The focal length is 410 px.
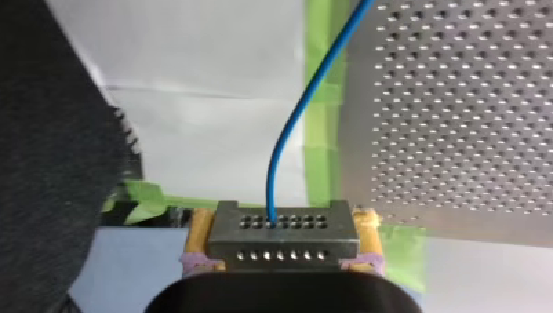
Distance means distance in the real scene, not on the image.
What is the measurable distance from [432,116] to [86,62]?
431 millimetres

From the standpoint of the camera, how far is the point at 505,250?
0.57 m

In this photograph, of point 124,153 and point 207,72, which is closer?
point 207,72

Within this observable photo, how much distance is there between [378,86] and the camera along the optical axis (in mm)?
431

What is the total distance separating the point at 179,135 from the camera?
57.0cm

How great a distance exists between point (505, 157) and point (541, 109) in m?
0.07

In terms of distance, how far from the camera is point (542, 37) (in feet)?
1.18

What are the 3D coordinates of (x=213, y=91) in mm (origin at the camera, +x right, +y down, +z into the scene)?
(-76, -78, 499)

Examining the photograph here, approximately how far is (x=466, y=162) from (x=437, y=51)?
14.5 centimetres

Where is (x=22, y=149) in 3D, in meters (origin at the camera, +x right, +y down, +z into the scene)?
(-0.281, -0.008, 0.464)

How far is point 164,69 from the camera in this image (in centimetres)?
50.7

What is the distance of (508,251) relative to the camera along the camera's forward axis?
1.869 ft

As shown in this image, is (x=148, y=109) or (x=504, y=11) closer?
(x=504, y=11)

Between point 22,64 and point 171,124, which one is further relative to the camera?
point 171,124

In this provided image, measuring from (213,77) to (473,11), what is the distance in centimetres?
27.5

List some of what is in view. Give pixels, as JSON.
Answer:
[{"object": "grey connector", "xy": [288, 254]}, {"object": "cable", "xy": [288, 134]}]

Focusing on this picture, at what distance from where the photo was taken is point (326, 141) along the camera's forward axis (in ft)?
1.63

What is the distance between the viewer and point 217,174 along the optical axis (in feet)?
1.95
